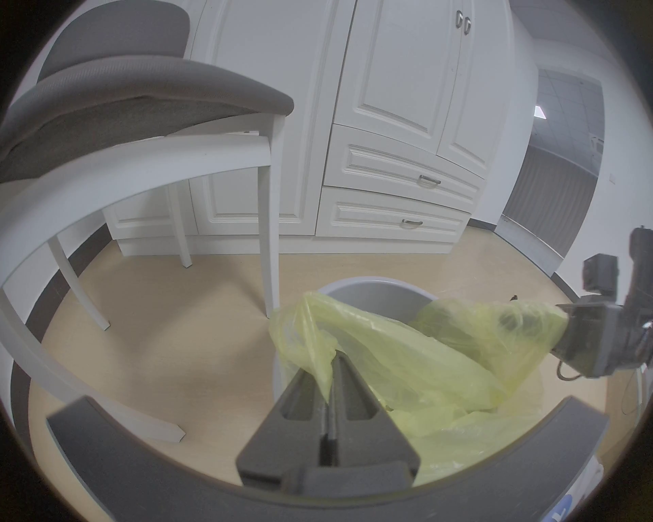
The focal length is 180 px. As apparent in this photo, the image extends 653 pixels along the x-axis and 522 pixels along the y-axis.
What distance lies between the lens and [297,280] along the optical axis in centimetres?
54.5

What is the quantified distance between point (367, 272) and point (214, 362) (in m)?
0.536

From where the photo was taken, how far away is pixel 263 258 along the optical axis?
1.022ft

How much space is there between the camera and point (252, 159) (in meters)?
0.183

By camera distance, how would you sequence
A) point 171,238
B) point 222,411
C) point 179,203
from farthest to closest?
point 171,238 → point 179,203 → point 222,411

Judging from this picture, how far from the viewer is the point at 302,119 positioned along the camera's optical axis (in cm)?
38.6

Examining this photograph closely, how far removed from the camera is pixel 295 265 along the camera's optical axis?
0.604m

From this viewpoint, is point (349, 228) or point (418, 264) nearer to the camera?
point (349, 228)

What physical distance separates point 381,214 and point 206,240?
629 mm

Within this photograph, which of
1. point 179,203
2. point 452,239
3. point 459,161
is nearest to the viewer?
point 179,203

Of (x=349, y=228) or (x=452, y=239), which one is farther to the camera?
(x=452, y=239)

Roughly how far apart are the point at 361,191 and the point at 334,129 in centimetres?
21.2

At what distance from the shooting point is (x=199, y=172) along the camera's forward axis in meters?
0.127

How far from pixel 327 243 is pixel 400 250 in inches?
13.97

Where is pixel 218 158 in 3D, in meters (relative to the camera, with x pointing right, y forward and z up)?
(-0.106, 0.141, 0.102)

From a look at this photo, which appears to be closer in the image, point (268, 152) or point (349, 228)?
point (268, 152)

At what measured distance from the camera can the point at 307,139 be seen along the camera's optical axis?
42.3 cm

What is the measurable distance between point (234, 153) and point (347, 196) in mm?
443

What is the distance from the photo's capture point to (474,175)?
593 mm

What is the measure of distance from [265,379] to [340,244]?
51.3 cm

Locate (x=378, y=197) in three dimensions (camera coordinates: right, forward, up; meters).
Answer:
(0.180, 0.580, 0.224)

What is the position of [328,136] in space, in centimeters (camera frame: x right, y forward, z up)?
(0.5, 42.8, 34.7)

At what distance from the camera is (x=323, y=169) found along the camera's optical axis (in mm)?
484
